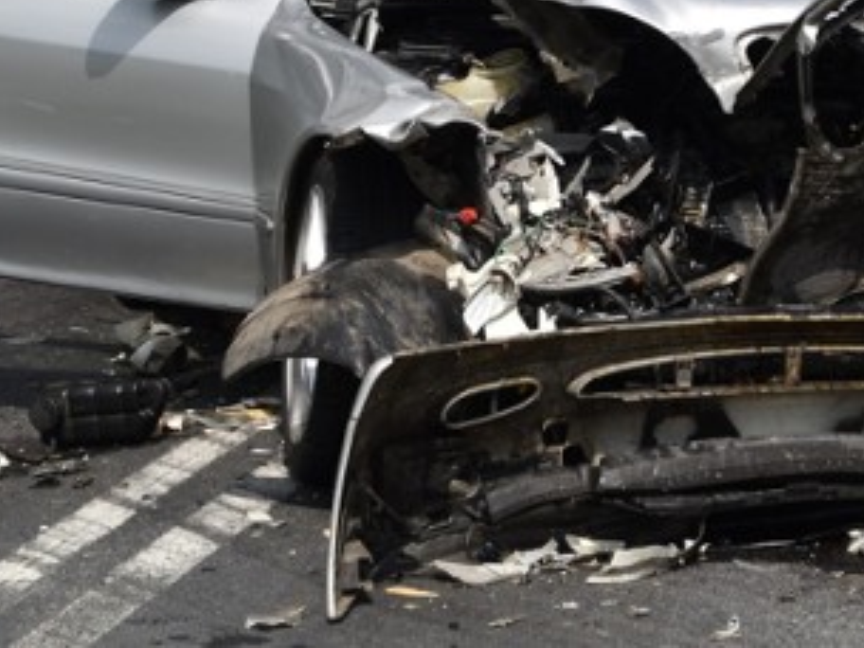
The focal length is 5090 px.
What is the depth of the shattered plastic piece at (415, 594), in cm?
931.8
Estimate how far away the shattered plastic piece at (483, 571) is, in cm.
947.4
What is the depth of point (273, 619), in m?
9.12
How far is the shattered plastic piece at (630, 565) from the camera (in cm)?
952.3
